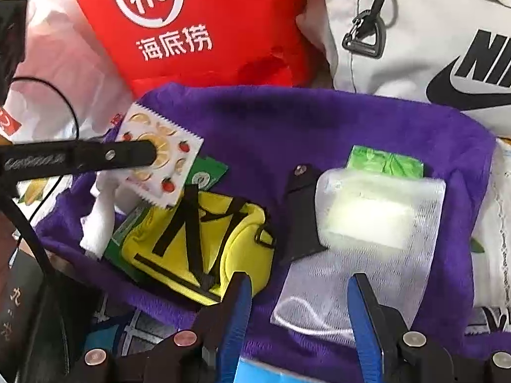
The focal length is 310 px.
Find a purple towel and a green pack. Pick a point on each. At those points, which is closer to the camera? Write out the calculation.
Purple towel: pixel (343, 124), depth: about 25.2 cm
Green pack: pixel (385, 164), depth: about 20.4 cm
Compare the depths: 20.4 < 25.2
Answer: green pack
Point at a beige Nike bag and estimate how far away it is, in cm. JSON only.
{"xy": [482, 16], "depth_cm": 16.4}
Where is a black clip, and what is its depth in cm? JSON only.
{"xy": [303, 214], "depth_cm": 20.0}
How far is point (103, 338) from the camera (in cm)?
19.3
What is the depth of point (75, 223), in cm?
22.2
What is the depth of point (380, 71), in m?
0.22
